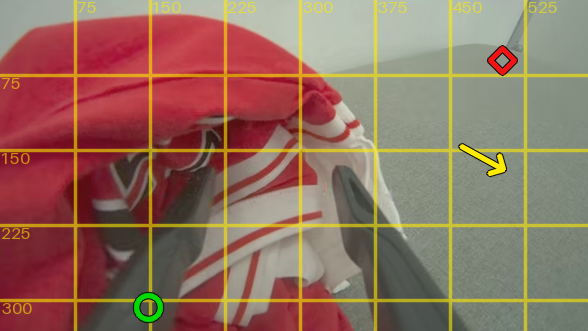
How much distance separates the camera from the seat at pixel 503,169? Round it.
The estimated depth of the seat at pixel 503,169 from the camera is 31 cm.
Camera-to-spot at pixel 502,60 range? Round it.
From where the picture was taken, the spot at pixel 502,60 is about 60 cm away.
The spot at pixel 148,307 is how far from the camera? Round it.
Looking through the camera, the spot at pixel 148,307 is about 6 cm away.
